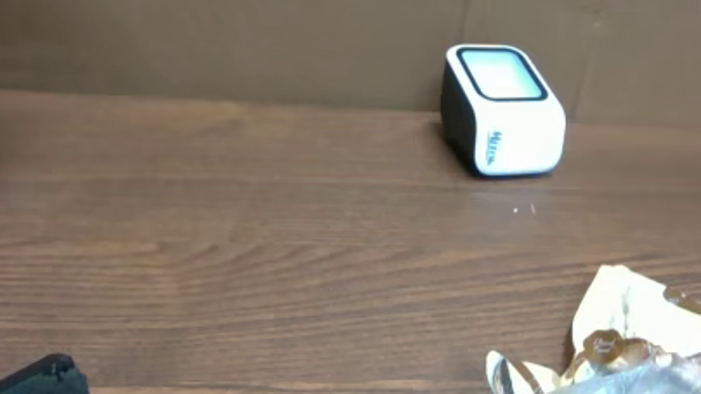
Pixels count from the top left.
(1) Compared to the surface at (96,273), how much farther from the lens is the surface at (460,217)? A rough figure will do.
Solution: About 8 cm
(2) If you measured from the camera, would the surface at (51,131) or the surface at (210,98) be closer?
Solution: The surface at (51,131)
(3) In the actual world, the surface at (96,273) is how far from the surface at (625,269)? A rough figure will do.
Solution: About 34 cm
(4) Give me the range from the camera to the surface at (660,18). A rough figure will do.
Solution: About 58 cm
(5) depth of the surface at (625,269)
A rough figure will do.
Solution: About 36 cm
